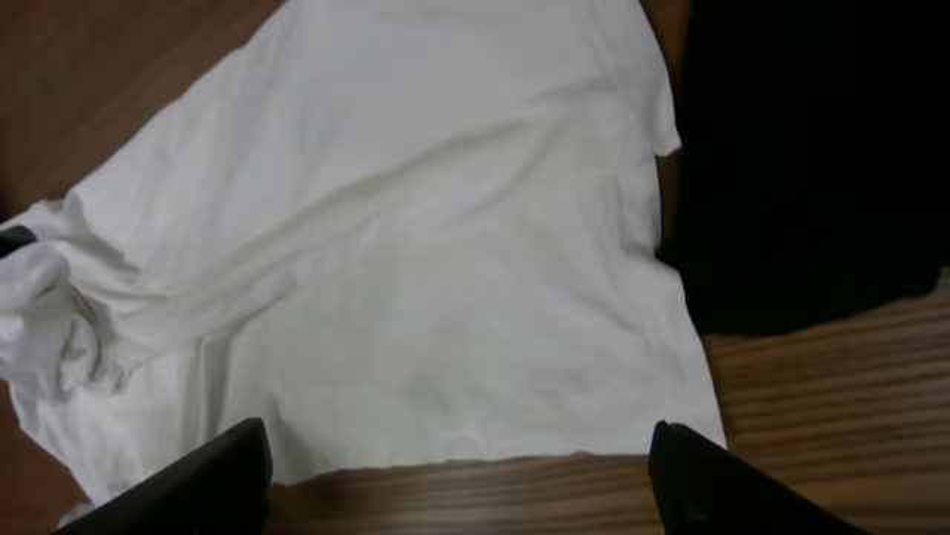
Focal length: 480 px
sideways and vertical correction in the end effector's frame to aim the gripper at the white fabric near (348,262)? 84 millimeters to the left, then 61 millimeters down.
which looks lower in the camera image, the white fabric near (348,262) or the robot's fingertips The robot's fingertips.
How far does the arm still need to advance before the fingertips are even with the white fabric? 224 millimeters.
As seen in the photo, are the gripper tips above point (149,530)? Yes.
